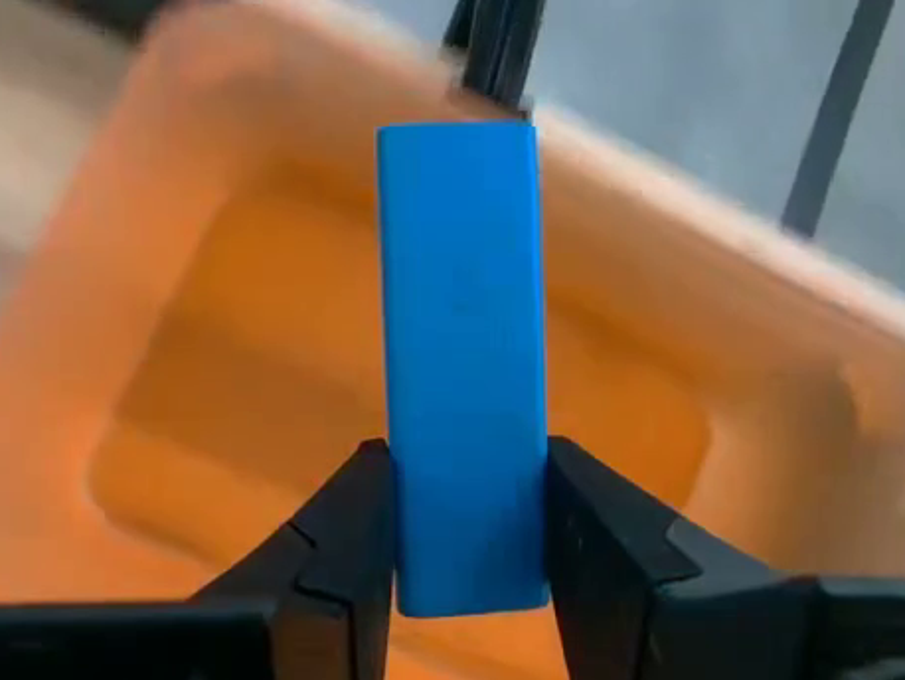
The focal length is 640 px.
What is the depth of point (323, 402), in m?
0.183
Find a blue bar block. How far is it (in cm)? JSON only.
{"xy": [461, 254], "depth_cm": 9.6}
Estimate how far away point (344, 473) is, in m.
0.093
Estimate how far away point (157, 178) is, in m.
0.179
